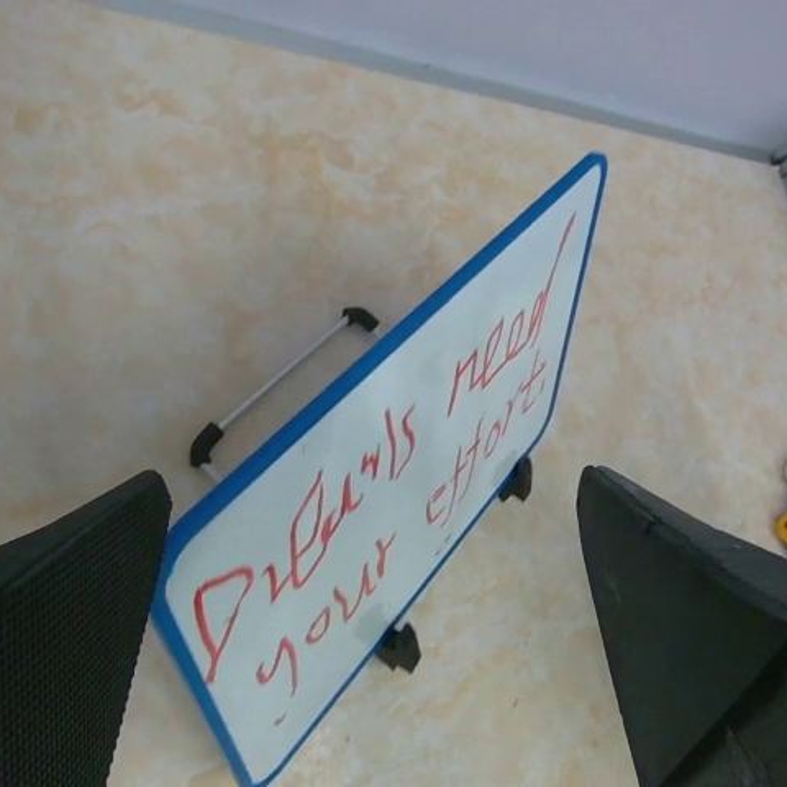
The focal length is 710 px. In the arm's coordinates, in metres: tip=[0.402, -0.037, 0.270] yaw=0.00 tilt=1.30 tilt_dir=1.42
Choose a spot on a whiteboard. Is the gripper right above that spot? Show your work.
Whiteboard: pixel (315, 541)
Going straight down, the gripper lands at: (238, 548)
Gap right in the picture: about 0.040 m
Gap up in the picture: about 0.011 m
Picture right, in the arm's axes = (cos(yaw), sin(yaw)) = (cos(0.00), sin(0.00)) = (1.000, 0.000)
Picture up, in the arm's axes = (-sin(yaw), cos(yaw)) = (0.000, 1.000)
Move = gap right * picture right + gap up * picture up = 0.040 * (1.000, 0.000) + 0.011 * (0.000, 1.000) = (0.040, 0.011) m
Target = tip + move = (0.402, -0.037) + (0.040, 0.011) = (0.442, -0.026) m
Distance to move = sqrt(0.040^2 + 0.011^2) = 0.041 m
Lined up (within 0.02 m)? 0.041 >= 0.02, so no
